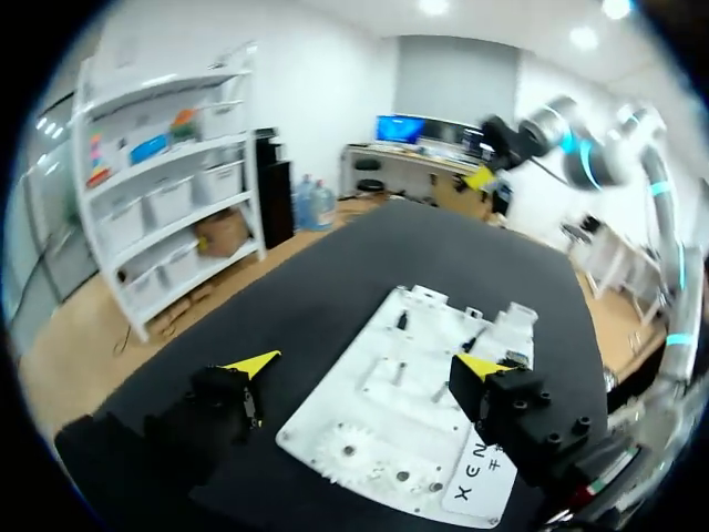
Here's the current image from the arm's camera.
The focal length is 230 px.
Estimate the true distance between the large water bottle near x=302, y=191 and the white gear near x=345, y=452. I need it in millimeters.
2084 millimetres.

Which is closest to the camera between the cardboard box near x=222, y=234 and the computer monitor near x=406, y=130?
The cardboard box.

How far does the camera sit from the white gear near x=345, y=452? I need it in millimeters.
149 millimetres.

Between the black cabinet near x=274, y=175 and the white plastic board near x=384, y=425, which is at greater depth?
The black cabinet.

